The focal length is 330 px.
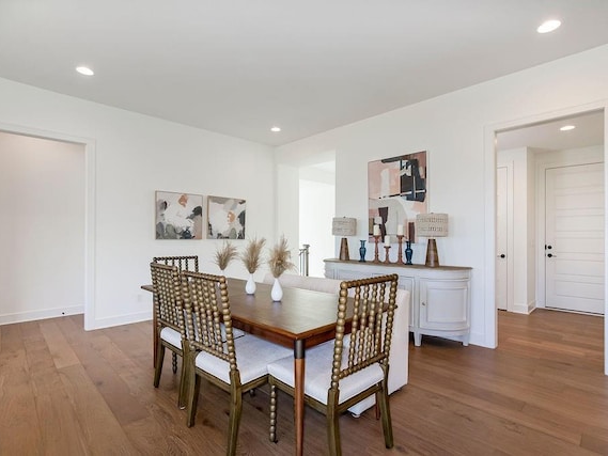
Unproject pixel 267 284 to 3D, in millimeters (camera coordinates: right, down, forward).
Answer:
(-337, 523, 3070)

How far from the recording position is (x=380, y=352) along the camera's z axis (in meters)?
1.94

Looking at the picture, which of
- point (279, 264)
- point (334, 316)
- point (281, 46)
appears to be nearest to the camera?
point (334, 316)

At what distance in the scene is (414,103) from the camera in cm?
412

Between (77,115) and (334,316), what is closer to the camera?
(334,316)

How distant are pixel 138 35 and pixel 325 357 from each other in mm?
2865

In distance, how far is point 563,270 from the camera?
5448 millimetres

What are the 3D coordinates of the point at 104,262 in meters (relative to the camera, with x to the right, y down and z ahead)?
(-2.54, 0.44, 4.21)

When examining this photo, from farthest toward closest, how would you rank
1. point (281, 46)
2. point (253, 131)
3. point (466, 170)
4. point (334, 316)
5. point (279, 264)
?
point (253, 131)
point (466, 170)
point (281, 46)
point (279, 264)
point (334, 316)

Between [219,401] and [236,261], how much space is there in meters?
3.29

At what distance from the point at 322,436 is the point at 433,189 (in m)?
3.00

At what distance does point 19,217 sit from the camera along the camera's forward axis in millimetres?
4517

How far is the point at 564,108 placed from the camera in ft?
10.1

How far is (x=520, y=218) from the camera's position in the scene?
17.6 feet

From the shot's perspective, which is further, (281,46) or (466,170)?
(466,170)

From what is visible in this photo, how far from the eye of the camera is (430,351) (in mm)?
3443

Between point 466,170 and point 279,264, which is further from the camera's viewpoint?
point 466,170

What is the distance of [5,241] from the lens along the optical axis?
4.41 meters

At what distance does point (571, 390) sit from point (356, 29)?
3255 mm

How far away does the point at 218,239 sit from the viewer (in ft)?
17.6

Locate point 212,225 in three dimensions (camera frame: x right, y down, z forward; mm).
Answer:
(-1461, -34, 5272)

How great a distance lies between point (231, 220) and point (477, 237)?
3.62m

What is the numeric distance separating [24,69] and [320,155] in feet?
12.5
